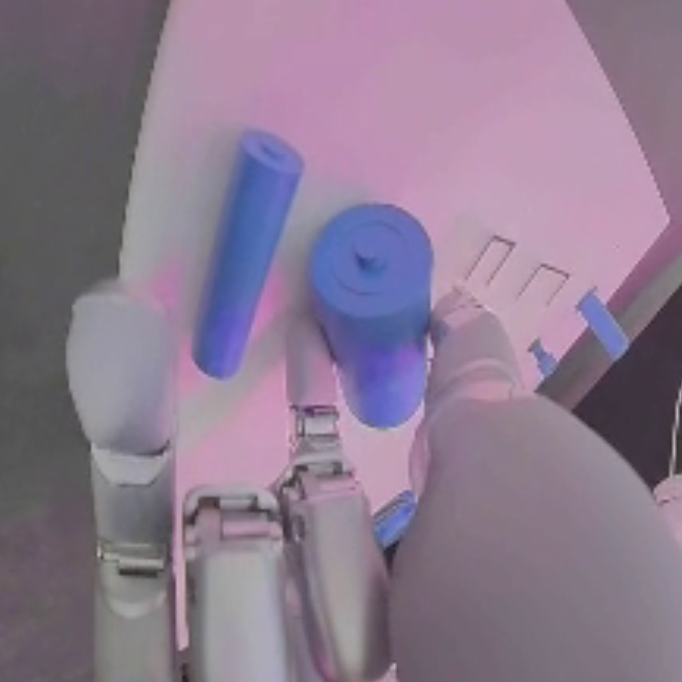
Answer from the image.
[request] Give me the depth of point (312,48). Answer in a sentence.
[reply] From the look of it, point (312,48) is 0.084 metres from the camera.
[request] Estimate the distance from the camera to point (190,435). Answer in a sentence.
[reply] The camera is separated from point (190,435) by 0.142 metres.
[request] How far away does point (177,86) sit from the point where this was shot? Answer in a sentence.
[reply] The estimated depth of point (177,86) from the camera is 0.075 metres.
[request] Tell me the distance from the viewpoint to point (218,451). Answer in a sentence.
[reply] Point (218,451) has a depth from the camera of 0.158 metres.
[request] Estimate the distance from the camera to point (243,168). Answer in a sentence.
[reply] Seen from the camera, point (243,168) lies at a depth of 0.083 metres.
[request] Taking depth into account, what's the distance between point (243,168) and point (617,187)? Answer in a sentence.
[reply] distance from point (243,168) to point (617,187) is roughly 0.209 metres
